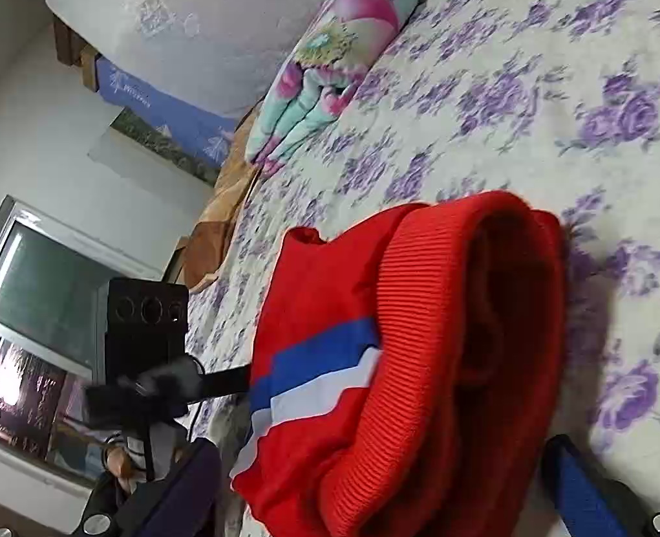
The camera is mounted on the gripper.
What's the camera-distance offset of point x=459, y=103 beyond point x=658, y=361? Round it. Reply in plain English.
Around 19 centimeters deeper.
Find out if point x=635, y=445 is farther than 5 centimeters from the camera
yes
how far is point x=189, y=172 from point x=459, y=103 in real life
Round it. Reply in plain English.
Looks like 179 centimeters.
